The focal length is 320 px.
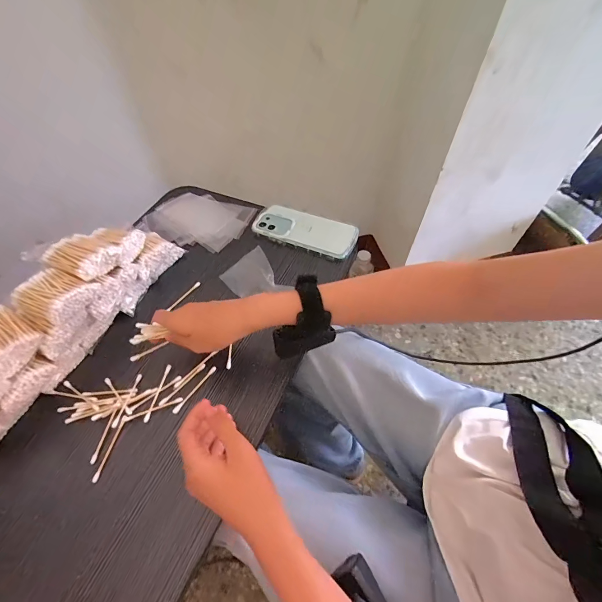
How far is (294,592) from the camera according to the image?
242 millimetres

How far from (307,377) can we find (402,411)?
5.13 inches

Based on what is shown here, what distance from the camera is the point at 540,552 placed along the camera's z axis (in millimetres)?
310

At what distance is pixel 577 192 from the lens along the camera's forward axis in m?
1.003

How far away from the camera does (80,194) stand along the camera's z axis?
0.641 meters

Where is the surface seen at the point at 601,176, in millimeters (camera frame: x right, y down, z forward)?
(859, -362, 961)

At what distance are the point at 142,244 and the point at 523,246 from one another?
0.942 m

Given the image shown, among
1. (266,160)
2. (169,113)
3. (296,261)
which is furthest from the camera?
(266,160)

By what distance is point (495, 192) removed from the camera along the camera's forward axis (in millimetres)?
743

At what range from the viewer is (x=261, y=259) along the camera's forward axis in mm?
473

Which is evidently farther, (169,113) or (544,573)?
(169,113)

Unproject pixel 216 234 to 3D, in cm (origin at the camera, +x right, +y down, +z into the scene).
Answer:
(-14.2, -11.3, 53.1)

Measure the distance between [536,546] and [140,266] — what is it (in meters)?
0.536

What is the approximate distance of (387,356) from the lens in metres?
0.480

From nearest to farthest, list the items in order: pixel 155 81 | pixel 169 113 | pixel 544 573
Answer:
pixel 544 573 < pixel 155 81 < pixel 169 113

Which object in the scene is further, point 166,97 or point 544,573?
point 166,97

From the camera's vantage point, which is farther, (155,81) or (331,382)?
(155,81)

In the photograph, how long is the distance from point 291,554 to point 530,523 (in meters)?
0.236

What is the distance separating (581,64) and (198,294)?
2.559ft

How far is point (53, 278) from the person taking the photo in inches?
14.72

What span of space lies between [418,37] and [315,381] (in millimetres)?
549

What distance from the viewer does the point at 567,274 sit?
10.43 inches

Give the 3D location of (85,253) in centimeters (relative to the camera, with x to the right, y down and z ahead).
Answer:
(-26.3, -5.9, 38.0)
